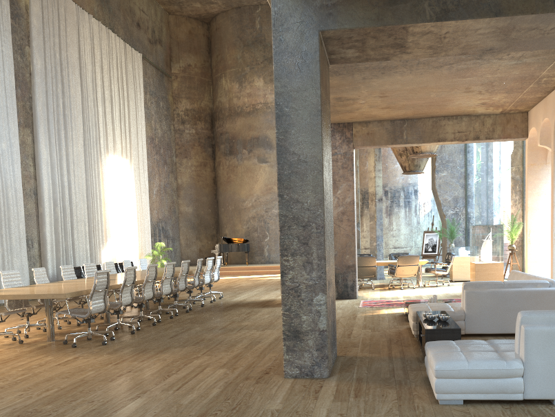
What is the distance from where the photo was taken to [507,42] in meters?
6.35

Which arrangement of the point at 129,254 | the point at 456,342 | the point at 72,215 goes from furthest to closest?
the point at 129,254, the point at 72,215, the point at 456,342

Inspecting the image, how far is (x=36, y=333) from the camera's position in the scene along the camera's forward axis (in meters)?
9.67

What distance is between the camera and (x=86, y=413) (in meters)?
4.79

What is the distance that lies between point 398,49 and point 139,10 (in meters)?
20.8

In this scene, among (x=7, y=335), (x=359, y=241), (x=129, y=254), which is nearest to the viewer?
(x=7, y=335)

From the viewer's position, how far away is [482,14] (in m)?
5.65

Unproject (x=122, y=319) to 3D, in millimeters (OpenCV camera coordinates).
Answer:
(-2641, 1889, 10239)

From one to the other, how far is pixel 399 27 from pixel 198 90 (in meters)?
24.1

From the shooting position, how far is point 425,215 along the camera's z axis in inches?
1053

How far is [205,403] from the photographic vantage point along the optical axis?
16.2 ft

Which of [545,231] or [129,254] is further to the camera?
[129,254]

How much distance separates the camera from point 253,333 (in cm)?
881

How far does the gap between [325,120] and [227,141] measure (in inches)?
878

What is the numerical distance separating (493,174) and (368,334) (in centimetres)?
2177

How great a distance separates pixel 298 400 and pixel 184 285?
7.51 m

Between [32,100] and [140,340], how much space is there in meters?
10.7

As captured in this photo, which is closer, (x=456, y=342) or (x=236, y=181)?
(x=456, y=342)

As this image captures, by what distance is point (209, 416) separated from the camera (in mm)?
4555

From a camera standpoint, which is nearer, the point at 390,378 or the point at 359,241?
the point at 390,378

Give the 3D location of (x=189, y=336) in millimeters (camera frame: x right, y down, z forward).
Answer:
(-1289, 1854, 8704)

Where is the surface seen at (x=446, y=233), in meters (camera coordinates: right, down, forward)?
(5.26, 0.76, 18.79)

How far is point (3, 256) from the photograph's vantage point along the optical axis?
14731 millimetres
